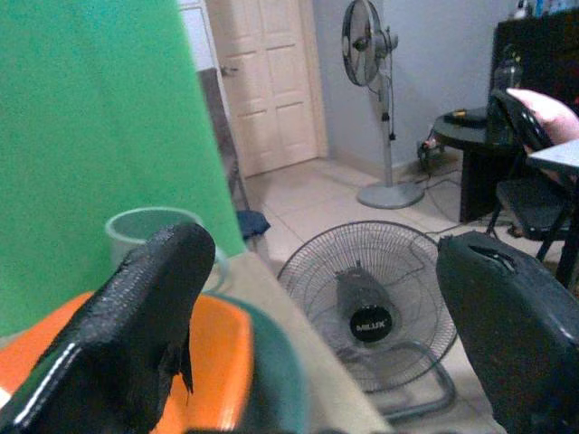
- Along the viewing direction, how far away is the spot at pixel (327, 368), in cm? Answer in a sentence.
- The camera's distance to the spot at pixel (327, 368) comes out to 27.6 cm.
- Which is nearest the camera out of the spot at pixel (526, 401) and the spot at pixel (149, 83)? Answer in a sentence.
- Of the spot at pixel (526, 401) and the spot at pixel (149, 83), the camera is closer to the spot at pixel (526, 401).
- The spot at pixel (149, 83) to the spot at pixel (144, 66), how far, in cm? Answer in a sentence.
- In the real scene, the spot at pixel (149, 83) and the spot at pixel (144, 66) are separated by 1.5 cm, point to point.
